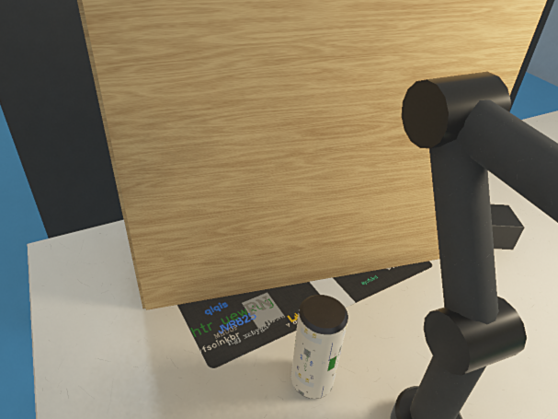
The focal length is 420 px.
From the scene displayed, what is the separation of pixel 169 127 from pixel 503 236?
59.3cm

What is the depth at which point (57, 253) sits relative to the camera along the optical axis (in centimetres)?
69.1

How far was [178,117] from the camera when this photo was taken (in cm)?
44.9

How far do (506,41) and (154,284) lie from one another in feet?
1.768

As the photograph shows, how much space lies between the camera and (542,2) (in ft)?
1.626

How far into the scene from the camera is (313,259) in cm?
64.7

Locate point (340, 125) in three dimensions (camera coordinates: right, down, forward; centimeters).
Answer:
(7.4, -10.1, 51.6)

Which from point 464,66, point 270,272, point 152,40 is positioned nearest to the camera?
point 152,40

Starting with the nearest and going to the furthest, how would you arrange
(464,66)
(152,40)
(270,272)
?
(152,40) < (464,66) < (270,272)

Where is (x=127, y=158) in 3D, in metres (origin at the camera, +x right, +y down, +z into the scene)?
(-0.170, -0.056, 0.460)

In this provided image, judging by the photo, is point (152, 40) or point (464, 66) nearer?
point (152, 40)

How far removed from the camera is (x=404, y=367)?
22.30 inches

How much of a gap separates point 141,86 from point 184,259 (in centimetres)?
24.8

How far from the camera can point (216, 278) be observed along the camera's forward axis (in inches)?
24.14

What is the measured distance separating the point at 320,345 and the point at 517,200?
0.634m

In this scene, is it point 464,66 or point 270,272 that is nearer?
point 464,66

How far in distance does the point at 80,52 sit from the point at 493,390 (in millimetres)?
958

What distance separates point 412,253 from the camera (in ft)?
2.316

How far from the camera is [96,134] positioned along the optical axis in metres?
1.004

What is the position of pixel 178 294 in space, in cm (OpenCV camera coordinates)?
(-14.7, 12.3, 61.1)

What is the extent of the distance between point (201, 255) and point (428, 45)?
382 millimetres

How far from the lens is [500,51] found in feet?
1.702
